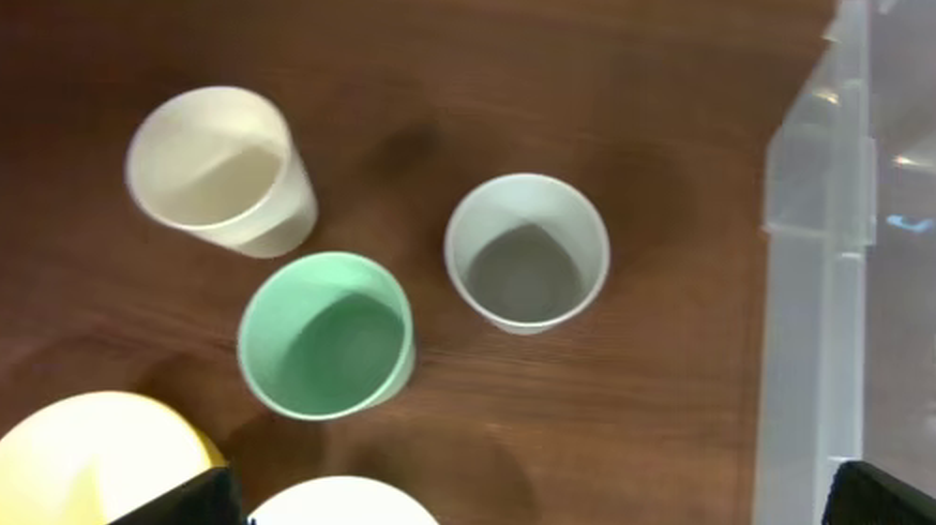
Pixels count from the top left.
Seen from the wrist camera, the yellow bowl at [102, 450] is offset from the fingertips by 9.5 inches left.
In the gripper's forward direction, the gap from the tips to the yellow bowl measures 7.3 inches.
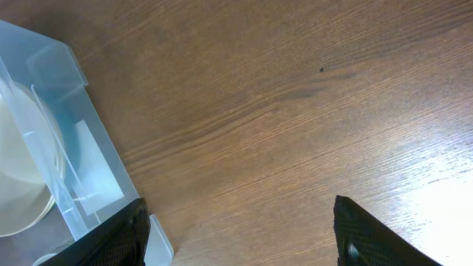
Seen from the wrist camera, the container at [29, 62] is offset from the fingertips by 9.1 inches left.
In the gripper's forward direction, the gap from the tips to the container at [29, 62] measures 8.8 inches.
